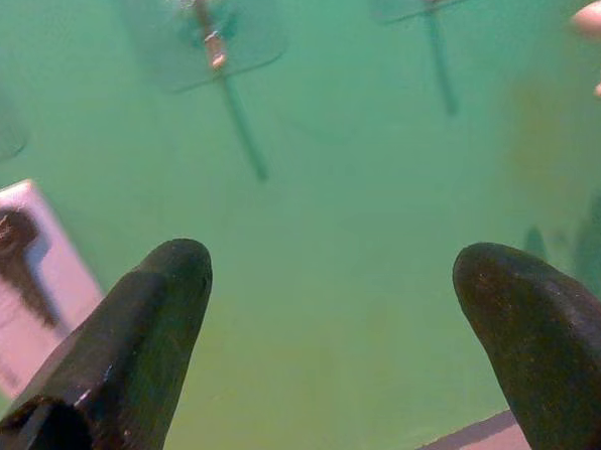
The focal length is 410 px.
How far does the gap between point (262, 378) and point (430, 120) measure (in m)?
0.162

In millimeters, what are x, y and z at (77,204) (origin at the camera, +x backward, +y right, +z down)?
(-158, -86, -8)

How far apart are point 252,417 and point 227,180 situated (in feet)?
0.492

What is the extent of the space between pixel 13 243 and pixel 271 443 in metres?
0.191

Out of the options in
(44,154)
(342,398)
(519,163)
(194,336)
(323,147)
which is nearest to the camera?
(194,336)

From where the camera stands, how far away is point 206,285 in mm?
97

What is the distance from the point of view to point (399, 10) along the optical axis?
0.525 ft

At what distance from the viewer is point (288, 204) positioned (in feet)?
0.609

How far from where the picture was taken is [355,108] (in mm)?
173

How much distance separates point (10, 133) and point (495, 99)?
0.198 meters

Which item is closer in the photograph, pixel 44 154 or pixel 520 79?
pixel 44 154

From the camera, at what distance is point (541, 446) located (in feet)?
0.226

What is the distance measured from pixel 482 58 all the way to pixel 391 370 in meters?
0.186

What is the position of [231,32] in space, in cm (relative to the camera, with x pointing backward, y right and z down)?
(-14.8, -2.5, -6.9)

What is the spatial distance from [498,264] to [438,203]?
0.131 meters

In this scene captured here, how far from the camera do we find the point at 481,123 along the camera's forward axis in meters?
0.192

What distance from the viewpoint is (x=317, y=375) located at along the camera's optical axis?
9.49 inches

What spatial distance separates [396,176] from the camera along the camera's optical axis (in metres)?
0.194

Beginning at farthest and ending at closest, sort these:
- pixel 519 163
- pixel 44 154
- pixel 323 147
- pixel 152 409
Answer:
1. pixel 519 163
2. pixel 323 147
3. pixel 44 154
4. pixel 152 409

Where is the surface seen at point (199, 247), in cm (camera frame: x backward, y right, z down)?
(-9.6, -2.4, 0.5)

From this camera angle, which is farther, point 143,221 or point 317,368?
point 317,368

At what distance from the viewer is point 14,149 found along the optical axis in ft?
0.473

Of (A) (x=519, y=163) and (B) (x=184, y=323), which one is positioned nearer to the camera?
(B) (x=184, y=323)
